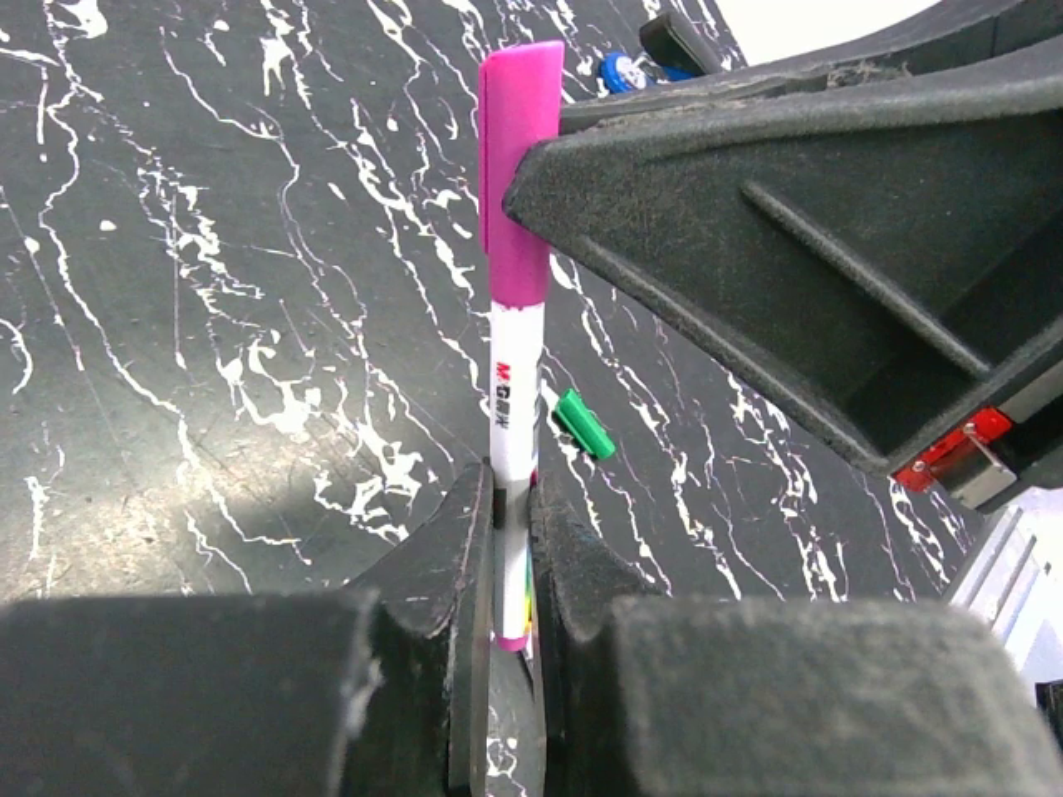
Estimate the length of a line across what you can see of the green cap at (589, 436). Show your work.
Real size ≈ 4.2 cm
Opposite edges: (559, 397), (606, 459)
Size in the image = √((606 - 559)² + (459 - 397)²) = 78 px
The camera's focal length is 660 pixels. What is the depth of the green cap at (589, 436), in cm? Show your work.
Depth = focal length × real size / size in the image = 660 × 4.2 / 78 = 35.5 cm
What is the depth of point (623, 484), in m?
0.36
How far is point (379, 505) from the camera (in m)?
0.28
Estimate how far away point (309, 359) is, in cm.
28.5
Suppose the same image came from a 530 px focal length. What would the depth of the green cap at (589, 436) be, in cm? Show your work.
Depth = focal length × real size / size in the image = 530 × 4.2 / 78 = 28.5 cm
